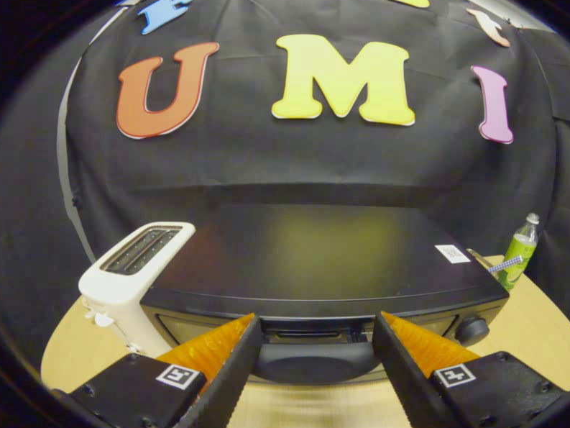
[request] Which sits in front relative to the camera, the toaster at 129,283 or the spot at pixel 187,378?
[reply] The closer one is the spot at pixel 187,378.
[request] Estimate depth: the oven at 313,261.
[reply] The oven at 313,261 sits about 7.9in away.
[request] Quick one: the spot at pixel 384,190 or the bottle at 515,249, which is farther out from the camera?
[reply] The spot at pixel 384,190.
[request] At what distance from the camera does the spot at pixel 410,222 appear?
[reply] Roughly 10.7in.
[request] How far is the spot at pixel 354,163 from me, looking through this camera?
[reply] It's 19.8in away.
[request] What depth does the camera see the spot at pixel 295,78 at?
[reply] Looks like 18.6in.
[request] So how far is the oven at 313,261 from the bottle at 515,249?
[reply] Around 17.2in, point to point.
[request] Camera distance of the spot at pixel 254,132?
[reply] Roughly 19.8in.
